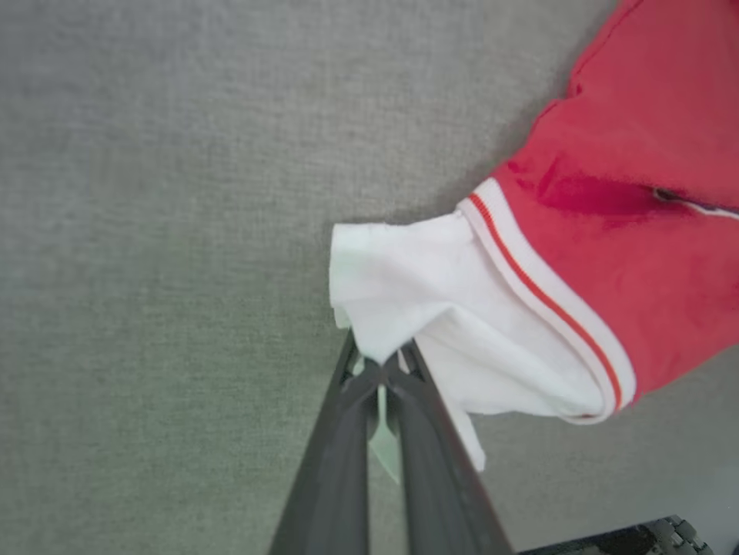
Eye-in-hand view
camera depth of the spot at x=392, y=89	14.1 cm
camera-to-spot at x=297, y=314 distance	13.8 cm
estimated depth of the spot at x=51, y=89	10.9 cm
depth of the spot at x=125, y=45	11.2 cm
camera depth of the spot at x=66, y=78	10.9 cm
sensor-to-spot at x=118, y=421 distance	12.6 cm
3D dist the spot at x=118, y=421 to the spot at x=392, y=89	15.1 cm
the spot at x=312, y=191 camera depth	13.7 cm
